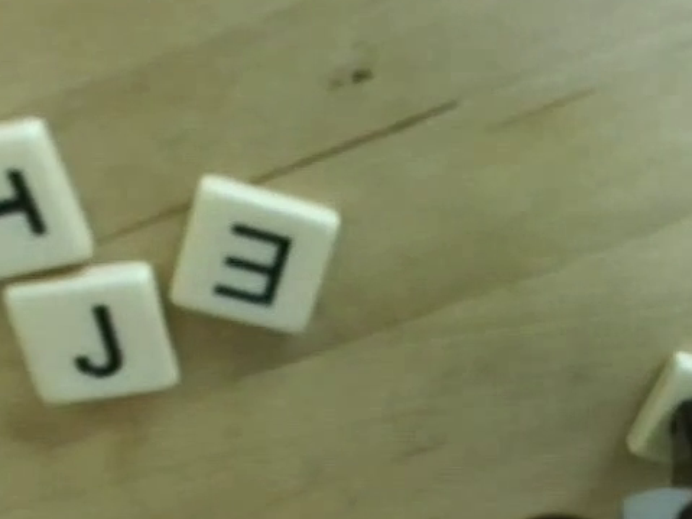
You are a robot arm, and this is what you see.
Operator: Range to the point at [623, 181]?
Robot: ~5.8 inches
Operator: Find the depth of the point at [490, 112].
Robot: ~5.6 inches
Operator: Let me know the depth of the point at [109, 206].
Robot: ~5.8 inches
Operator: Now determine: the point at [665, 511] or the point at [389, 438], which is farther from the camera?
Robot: The point at [389, 438]
